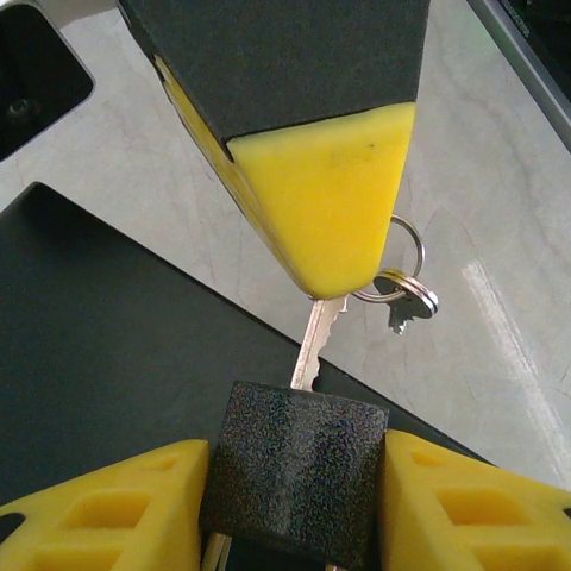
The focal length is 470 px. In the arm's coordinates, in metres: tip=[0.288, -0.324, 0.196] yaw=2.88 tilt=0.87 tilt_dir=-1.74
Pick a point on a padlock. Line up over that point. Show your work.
Padlock: pixel (289, 457)
Spot straight below the gripper: (292, 463)
Offset right in the picture: about 0.001 m
Offset up in the picture: about 0.000 m
Picture right, in the arm's axes = (cos(yaw), sin(yaw)) = (cos(2.88), sin(2.88)) = (-0.966, 0.259)
Picture up, in the arm's axes = (-sin(yaw), cos(yaw)) = (-0.259, -0.966)
Move = offset right * picture right + offset up * picture up = 0.001 * (-0.966, 0.259) + 0.000 * (-0.259, -0.966) = (-0.001, 0.000) m
New position = tip + move = (0.288, -0.324) + (-0.001, 0.000) = (0.287, -0.324) m
Length of the move = sqrt((-0.001)^2 + 0.000^2) = 0.001 m
Already lined up (within 0.02 m)? 0.001 < 0.02, so yes
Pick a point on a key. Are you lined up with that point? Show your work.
Key: pixel (319, 343)
Spot straight below the gripper: (292, 463)
Offset right in the picture: about 0.007 m
Offset up in the picture: about 0.024 m
Picture right, in the arm's axes = (cos(yaw), sin(yaw)) = (cos(2.88), sin(2.88)) = (-0.966, 0.259)
Picture up, in the arm's axes = (-sin(yaw), cos(yaw)) = (-0.259, -0.966)
Move = offset right * picture right + offset up * picture up = 0.007 * (-0.966, 0.259) + 0.024 * (-0.259, -0.966) = (-0.013, -0.021) m
New position = tip + move = (0.288, -0.324) + (-0.013, -0.021) = (0.275, -0.345) m
Length of the move = sqrt((-0.013)^2 + (-0.021)^2) = 0.025 m
Lined up (within 0.02 m)? 0.025 >= 0.02, so no
